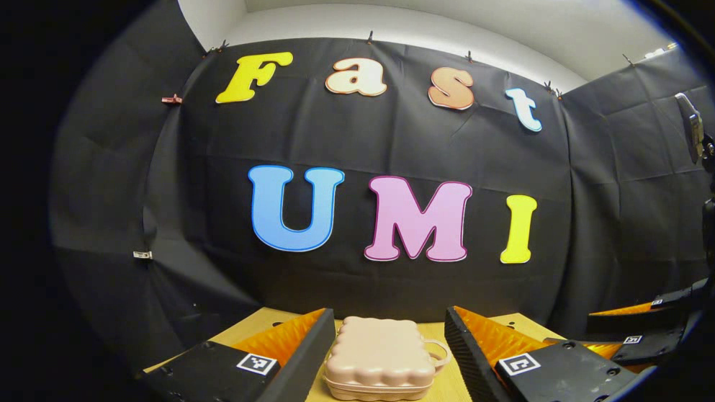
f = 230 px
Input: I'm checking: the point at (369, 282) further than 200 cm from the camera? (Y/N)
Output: N
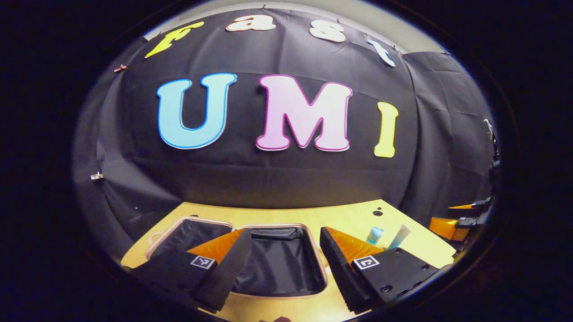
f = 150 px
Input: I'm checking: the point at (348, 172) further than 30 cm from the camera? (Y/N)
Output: Y
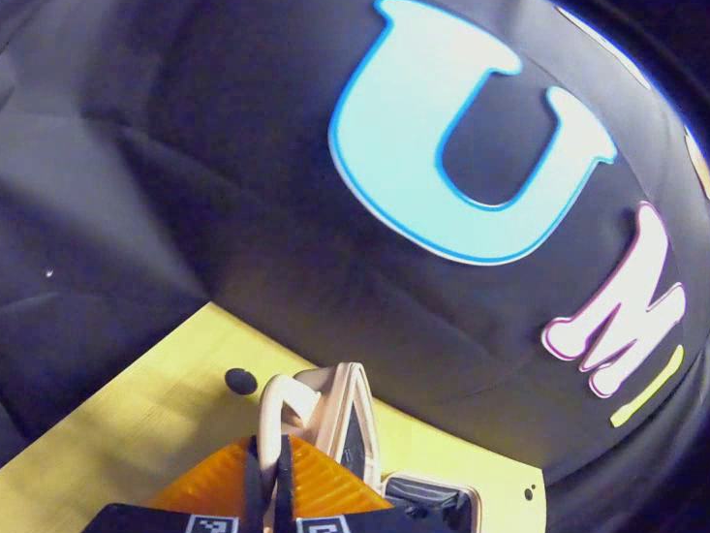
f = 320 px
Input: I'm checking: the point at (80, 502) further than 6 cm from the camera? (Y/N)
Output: Y
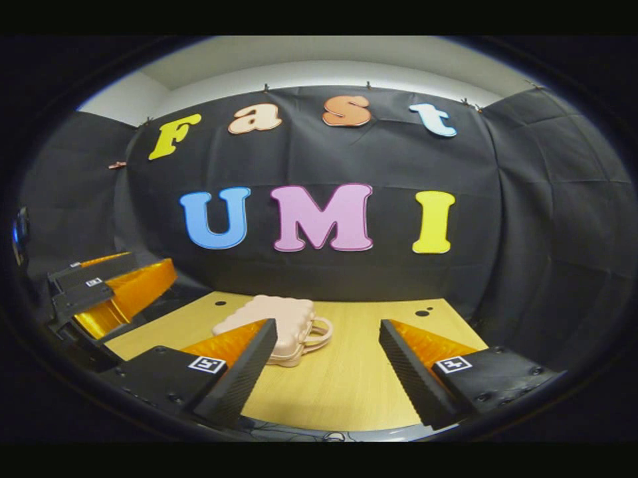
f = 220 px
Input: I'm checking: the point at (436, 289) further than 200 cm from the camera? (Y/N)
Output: N
